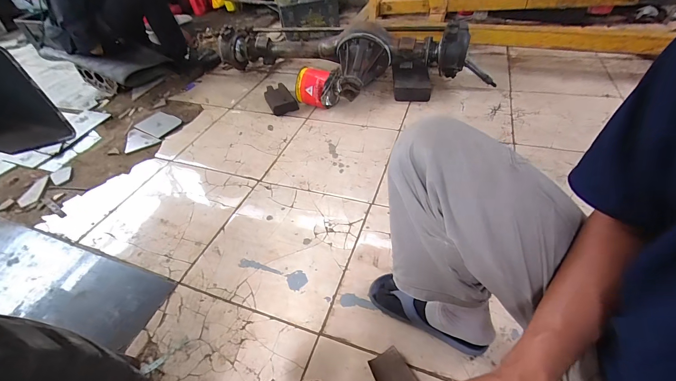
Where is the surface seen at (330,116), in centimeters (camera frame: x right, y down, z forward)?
(-3.4, -32.3, 130.1)

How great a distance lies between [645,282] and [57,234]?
1.316 m

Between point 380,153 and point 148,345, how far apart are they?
2.873 feet

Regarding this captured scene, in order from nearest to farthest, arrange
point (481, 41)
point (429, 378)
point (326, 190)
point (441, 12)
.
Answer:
point (429, 378) < point (326, 190) < point (481, 41) < point (441, 12)

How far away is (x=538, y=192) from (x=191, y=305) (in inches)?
30.39

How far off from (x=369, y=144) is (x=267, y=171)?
398 millimetres

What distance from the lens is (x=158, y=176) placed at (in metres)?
1.085

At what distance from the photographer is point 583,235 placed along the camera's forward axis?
357mm

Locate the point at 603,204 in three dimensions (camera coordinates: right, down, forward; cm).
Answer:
(27.7, 1.5, 31.0)

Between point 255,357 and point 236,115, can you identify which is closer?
point 255,357

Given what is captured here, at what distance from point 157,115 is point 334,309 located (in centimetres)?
124.9

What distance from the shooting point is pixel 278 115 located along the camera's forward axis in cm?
134.4

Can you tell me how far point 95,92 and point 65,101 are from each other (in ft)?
0.462

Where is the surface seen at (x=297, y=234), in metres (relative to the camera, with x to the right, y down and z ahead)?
(-0.118, 0.126, 0.858)

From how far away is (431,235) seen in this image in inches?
16.77

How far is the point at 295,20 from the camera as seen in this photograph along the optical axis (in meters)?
1.795

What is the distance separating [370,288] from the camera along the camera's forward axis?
70.3 cm

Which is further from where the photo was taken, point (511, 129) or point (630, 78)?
point (630, 78)

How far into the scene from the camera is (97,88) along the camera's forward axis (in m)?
1.574

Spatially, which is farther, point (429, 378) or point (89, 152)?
point (89, 152)

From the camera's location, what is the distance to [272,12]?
230.4cm

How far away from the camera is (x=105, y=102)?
152.0 centimetres

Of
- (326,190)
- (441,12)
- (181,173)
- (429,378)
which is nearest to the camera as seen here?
(429,378)
